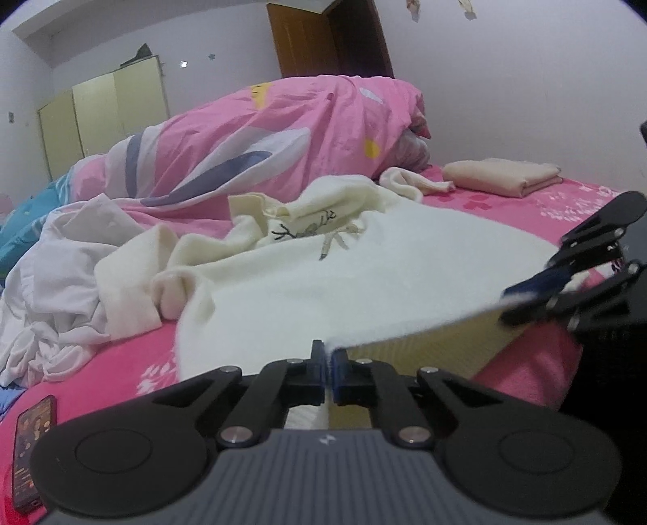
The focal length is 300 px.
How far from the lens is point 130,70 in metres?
1.49

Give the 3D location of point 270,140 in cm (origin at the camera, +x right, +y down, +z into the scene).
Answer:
(-10.6, -27.1, 54.4)

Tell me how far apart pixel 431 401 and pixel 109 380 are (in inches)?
13.03

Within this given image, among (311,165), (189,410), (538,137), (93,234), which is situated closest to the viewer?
(189,410)

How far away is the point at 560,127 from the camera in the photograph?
94.6 cm

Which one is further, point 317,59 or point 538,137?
point 317,59

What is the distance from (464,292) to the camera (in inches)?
10.50

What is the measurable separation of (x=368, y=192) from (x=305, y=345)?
0.36 metres

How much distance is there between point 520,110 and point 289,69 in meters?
1.79

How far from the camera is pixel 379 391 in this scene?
0.08m

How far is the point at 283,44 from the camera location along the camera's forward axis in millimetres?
1919

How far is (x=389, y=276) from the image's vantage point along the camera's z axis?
323 mm

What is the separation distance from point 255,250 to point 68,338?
30.3 cm

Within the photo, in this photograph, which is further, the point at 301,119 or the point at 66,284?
the point at 301,119

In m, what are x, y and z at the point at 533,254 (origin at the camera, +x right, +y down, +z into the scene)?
(0.235, -0.027, 0.282)

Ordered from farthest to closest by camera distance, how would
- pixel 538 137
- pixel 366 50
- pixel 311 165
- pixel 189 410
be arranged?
pixel 366 50, pixel 538 137, pixel 311 165, pixel 189 410

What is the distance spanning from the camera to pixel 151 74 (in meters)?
1.59

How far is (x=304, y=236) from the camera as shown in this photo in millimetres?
461

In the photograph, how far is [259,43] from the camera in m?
2.01

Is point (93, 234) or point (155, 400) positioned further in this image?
point (93, 234)

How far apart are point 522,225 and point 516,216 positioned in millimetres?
44

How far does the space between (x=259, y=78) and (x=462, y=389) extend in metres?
2.75

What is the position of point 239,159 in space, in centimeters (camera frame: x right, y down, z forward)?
(-15.8, -22.1, 51.8)
